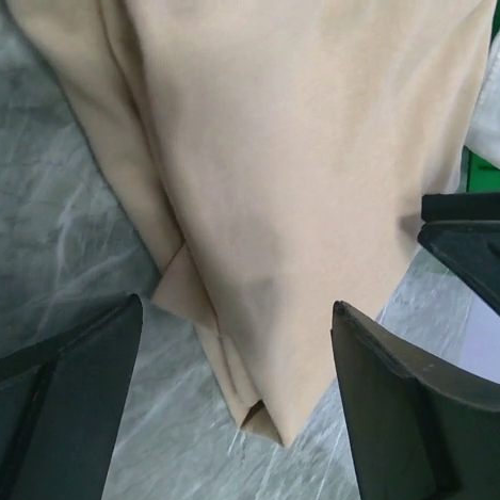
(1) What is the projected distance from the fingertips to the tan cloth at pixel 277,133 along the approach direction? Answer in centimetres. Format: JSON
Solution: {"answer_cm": 5.1}
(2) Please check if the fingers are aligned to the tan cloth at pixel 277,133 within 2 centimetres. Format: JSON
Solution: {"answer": false}
